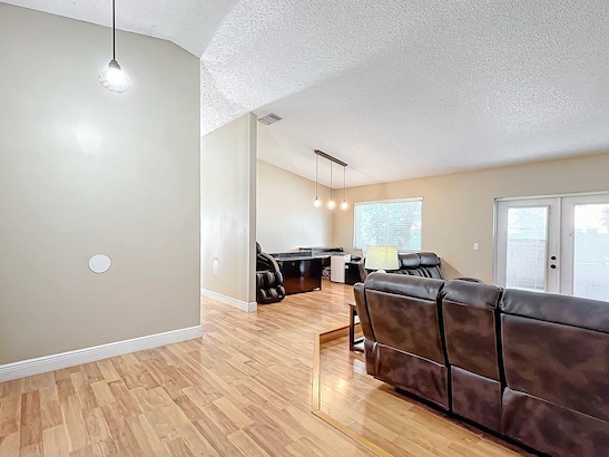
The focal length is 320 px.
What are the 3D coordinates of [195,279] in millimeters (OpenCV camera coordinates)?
(-1293, 605, 3796)

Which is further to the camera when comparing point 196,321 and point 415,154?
point 415,154

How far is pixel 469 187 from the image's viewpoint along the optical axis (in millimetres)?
6140

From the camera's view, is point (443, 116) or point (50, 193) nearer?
point (50, 193)

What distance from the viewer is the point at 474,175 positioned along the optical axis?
608 cm

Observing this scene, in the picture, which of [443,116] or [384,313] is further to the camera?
[443,116]

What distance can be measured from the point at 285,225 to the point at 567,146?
223 inches

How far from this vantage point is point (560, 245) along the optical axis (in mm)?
5120

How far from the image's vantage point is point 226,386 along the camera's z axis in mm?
2642

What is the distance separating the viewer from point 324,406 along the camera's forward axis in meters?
2.38

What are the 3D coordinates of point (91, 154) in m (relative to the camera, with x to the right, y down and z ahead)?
(-2.07, -0.72, 3.14)

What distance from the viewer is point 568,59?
9.46ft

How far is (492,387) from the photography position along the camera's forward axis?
1937 mm

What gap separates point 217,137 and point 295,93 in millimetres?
2155

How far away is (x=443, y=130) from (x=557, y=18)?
2.12 meters

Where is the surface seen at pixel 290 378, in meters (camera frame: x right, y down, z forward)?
(-0.12, 1.31, 2.77)

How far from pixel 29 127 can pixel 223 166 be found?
2959 millimetres

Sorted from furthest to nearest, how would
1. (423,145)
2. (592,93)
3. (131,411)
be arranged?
(423,145) → (592,93) → (131,411)

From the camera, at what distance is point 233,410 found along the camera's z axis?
2285 mm

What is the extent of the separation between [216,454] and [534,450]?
188 cm

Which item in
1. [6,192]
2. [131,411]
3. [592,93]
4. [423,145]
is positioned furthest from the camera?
[423,145]

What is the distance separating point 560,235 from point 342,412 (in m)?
4.99

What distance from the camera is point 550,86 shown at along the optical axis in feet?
10.7
